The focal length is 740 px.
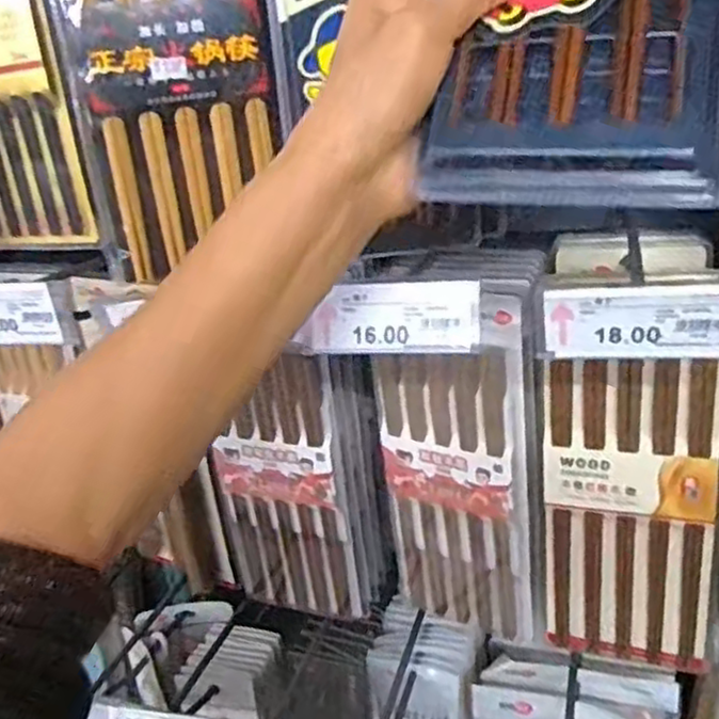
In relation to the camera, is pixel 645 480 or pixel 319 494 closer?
pixel 645 480

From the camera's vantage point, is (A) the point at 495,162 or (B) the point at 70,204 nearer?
(A) the point at 495,162

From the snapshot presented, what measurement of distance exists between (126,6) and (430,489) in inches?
15.30

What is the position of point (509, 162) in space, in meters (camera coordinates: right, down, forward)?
(0.059, -0.077, 0.290)

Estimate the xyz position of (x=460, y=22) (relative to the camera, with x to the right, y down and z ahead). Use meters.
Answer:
(0.039, -0.131, 0.289)

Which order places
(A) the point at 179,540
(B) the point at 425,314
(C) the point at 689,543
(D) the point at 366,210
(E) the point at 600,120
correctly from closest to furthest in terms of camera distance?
(E) the point at 600,120 < (D) the point at 366,210 < (B) the point at 425,314 < (C) the point at 689,543 < (A) the point at 179,540

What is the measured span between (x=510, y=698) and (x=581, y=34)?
0.532m

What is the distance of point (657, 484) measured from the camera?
0.502m

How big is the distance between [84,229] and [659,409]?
0.408m

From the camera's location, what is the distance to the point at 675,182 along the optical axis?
0.905ft

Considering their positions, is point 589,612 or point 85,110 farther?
point 589,612

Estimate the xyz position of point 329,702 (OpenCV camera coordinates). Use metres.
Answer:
(-0.028, 0.312, 0.676)

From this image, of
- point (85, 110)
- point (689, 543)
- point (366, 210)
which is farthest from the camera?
point (689, 543)

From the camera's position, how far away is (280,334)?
1.074ft

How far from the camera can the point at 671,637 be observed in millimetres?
549

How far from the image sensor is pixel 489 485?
1.772 feet

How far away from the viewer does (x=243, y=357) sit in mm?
322

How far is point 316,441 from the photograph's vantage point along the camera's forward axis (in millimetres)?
571

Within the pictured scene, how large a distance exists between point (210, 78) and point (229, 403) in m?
0.244

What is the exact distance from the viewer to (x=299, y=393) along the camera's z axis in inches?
22.07

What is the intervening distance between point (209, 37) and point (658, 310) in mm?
311

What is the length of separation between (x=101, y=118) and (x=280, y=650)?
49.2 centimetres

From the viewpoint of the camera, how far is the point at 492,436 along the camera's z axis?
0.525 meters
